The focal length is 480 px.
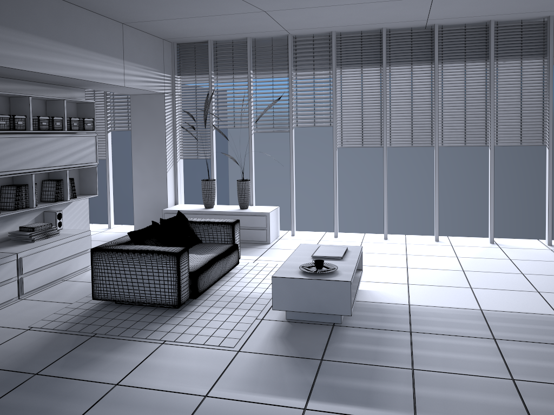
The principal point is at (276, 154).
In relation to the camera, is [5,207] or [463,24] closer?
[5,207]

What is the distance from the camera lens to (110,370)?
319 cm

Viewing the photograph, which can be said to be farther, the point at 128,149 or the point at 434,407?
the point at 128,149

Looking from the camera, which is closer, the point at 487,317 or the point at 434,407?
the point at 434,407

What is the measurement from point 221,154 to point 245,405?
17.4 metres

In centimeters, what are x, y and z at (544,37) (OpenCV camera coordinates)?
(359, -157, 640)

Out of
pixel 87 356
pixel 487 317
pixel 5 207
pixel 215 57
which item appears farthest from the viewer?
pixel 215 57

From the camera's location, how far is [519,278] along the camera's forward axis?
5.01 metres

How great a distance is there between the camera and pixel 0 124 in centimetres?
476

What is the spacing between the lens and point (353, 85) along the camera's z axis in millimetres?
7092

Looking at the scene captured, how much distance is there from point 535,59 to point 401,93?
5.92 ft

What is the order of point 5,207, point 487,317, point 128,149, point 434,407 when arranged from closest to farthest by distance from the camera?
point 434,407
point 487,317
point 5,207
point 128,149

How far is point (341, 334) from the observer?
3688 mm

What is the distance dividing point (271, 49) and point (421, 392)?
551cm

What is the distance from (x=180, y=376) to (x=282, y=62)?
5.35m

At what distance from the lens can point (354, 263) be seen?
14.0 ft

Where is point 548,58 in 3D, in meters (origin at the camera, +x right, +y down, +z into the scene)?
(3.60, -1.27, 6.31)

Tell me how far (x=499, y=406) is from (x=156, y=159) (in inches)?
232

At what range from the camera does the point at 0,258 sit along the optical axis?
14.5ft

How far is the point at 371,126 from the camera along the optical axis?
7034 millimetres

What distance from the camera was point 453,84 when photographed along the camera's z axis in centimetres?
671

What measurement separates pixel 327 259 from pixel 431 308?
0.99 m

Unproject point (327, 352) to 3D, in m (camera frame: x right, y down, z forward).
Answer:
(0.36, 1.41, 3.39)
